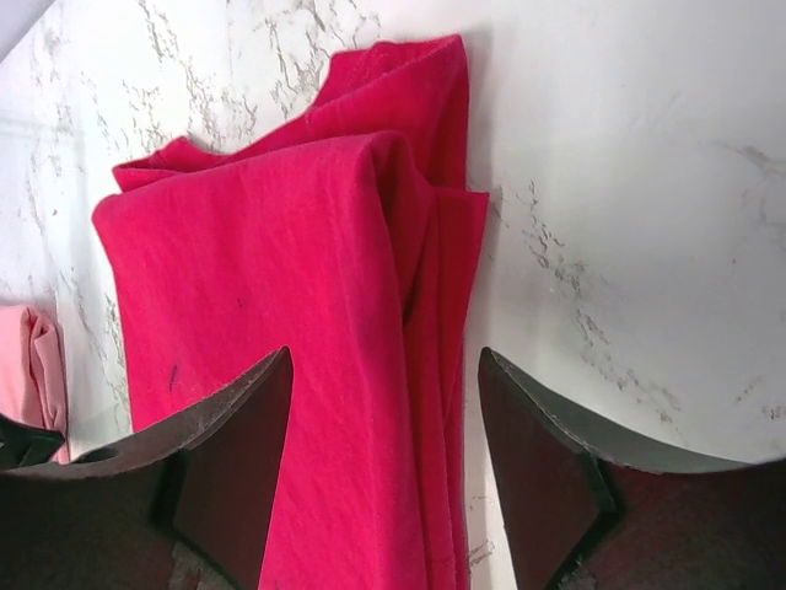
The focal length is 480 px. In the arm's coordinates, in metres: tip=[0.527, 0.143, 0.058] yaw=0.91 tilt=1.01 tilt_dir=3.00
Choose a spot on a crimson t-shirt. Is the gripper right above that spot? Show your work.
Crimson t-shirt: pixel (272, 272)
Spot straight below the gripper: (399, 359)
Gap right in the image ≈ -0.071 m
Gap up in the image ≈ 0.029 m
Image right, in the arm's axes = (cos(yaw), sin(yaw)) = (cos(0.91), sin(0.91)) = (0.614, 0.790)
Image up, in the arm's axes = (-sin(yaw), cos(yaw)) = (-0.790, 0.614)
Move = gap right · image right + gap up · image up = -0.071 · (0.614, 0.790) + 0.029 · (-0.790, 0.614) = (-0.067, -0.038) m
New position = tip + move = (0.527, 0.143) + (-0.067, -0.038) = (0.460, 0.105) m
Distance to move = √((-0.067)² + (-0.038)²) = 0.077 m
Lined up (within 0.02 m)? 0.077 ≥ 0.02, so no
